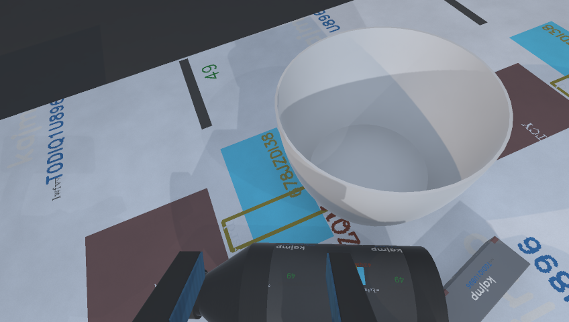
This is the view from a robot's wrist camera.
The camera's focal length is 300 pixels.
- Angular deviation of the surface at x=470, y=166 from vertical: 10°
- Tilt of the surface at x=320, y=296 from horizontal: 5°
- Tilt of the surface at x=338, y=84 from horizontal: 79°
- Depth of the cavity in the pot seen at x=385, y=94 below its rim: 9.2 cm
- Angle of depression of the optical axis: 57°
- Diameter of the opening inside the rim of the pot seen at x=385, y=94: 13.9 cm
